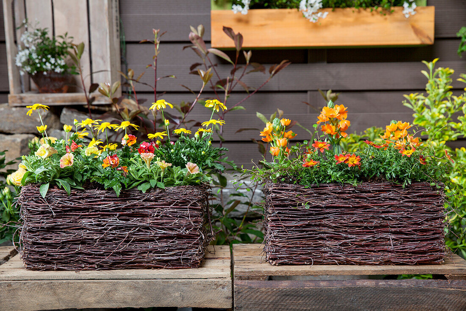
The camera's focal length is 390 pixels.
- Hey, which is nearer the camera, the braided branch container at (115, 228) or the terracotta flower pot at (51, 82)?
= braided branch container
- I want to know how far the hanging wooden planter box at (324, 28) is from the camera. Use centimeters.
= 129.2
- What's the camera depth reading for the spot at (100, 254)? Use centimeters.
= 86.9
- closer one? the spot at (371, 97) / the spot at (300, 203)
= spot at (300, 203)
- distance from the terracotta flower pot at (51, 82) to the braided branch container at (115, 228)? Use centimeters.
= 73.1
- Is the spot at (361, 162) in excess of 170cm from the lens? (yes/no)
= No
